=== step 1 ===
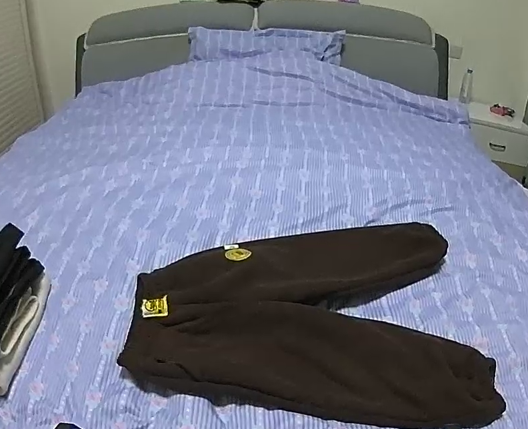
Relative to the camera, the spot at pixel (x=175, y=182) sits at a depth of 979 mm.
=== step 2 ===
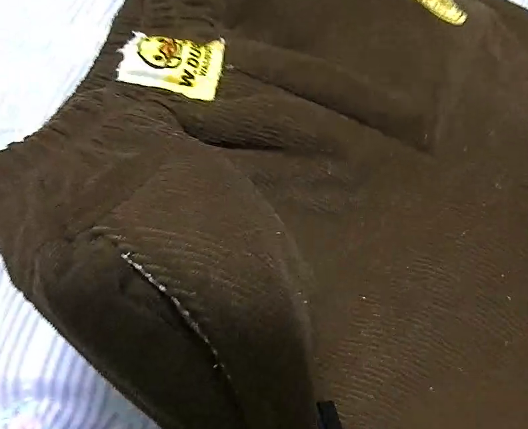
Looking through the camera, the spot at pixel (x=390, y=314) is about 161 mm away.
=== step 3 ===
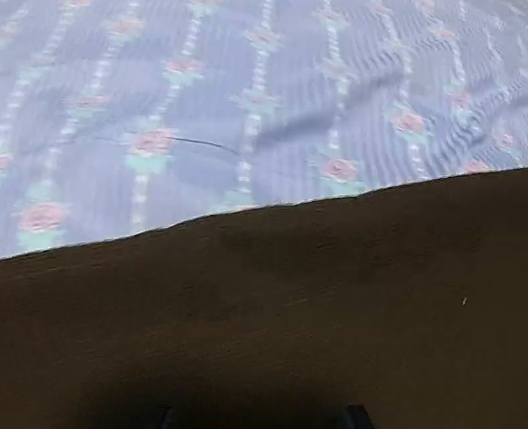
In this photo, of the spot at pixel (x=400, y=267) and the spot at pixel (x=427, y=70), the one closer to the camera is the spot at pixel (x=400, y=267).
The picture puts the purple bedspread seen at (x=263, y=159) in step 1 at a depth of 1081 mm.
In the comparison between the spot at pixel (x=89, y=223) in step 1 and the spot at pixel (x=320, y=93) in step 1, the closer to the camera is the spot at pixel (x=89, y=223) in step 1.
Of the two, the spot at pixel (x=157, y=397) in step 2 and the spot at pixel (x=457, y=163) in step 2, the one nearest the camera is the spot at pixel (x=157, y=397) in step 2.
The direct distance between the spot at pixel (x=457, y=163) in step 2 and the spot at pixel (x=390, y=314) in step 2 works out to 82 mm.
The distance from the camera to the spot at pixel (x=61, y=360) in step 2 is 175 mm.
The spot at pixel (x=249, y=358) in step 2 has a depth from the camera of 89 mm.
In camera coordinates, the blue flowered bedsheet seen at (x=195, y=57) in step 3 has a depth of 281 mm.
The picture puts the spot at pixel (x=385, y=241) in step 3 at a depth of 185 mm.
